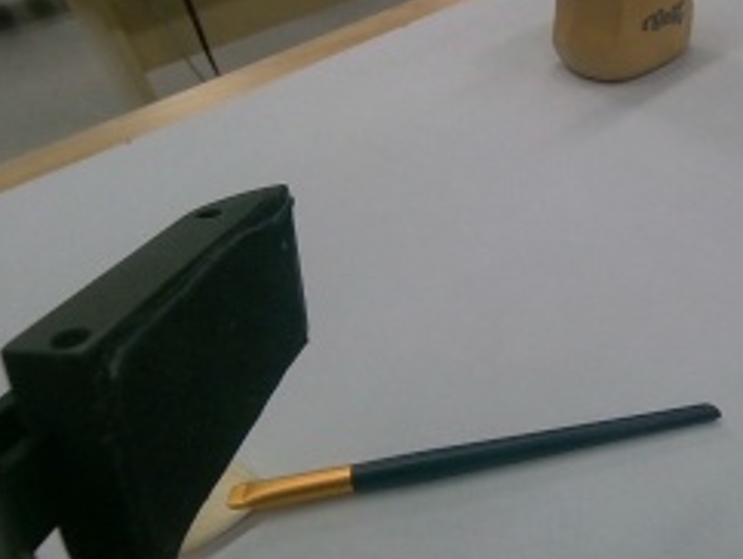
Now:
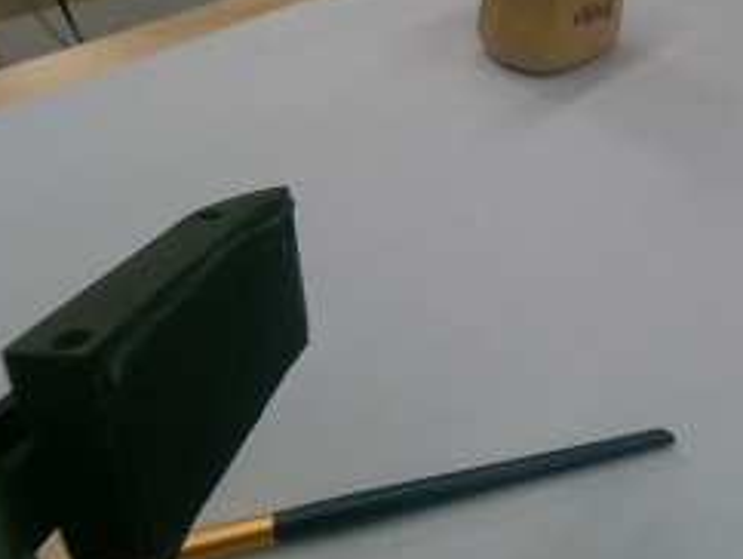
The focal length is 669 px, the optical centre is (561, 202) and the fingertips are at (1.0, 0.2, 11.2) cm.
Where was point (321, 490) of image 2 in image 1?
[393, 448]
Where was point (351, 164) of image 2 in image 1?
[431, 171]
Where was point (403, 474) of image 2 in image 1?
[467, 437]
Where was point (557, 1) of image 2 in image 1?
[624, 10]
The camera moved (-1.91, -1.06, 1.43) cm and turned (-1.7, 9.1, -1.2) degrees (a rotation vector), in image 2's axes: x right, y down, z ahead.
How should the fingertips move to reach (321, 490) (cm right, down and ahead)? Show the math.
Same point in image 1: (393, 448)
Lens distortion: small
Without the rotation = (393, 448) rotated by (1.7, -9.1, 1.2) degrees = (272, 434)
Disparity in y = 434 - 490 = -56 px
Pixels from centre = 434 - 202 = 232 px
Depth = (focal length * move down - pixels from centre * move ahead) / disparity = (669 * (-1.06) - 232 * 1.43) / (-56) = (-709.14 - 331.76) / (-56) = -1040.9 / (-56) = 18.6 cm
Right of the camera = (x - centre x) * depth / focal length = (321 - 561) * 18.6 / 669 = -6.7 cm
Down from the camera = (y - centre y) * depth / focal length = (490 - 202) * 18.6 / 669 = 8.0 cm
From the fingertips = (right, down, depth) - fingertips = (-6.7, 8.0, 18.6) - (1.0, 0.2, 11.2) = (-7.7, 7.8, 7.4) cm
Between the fingers? no
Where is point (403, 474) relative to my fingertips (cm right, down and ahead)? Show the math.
Same point in image 1: (467, 437)
Lens distortion: small
Without the rotation = (467, 437) rotated by (1.7, -9.1, 1.2) degrees = (352, 420)
Disparity in y = 420 - 474 = -54 px
Pixels from centre = 420 - 202 = 218 px
Depth = (focal length * move down - pixels from centre * move ahead) / disparity = (669 * (-1.06) - 218 * 1.43) / (-54) = (-709.14 - 311.74) / (-54) = -1020.88 / (-54) = 18.9 cm
Right of the camera = (x - centre x) * depth / focal length = (403 - 561) * 18.9 / 669 = -4.5 cm
Down from the camera = (y - centre y) * depth / focal length = (474 - 202) * 18.9 / 669 = 7.7 cm
From the fingertips = (right, down, depth) - fingertips = (-4.5, 7.7, 18.9) - (1.0, 0.2, 11.2) = (-5.5, 7.5, 7.7) cm
Between the fingers? no
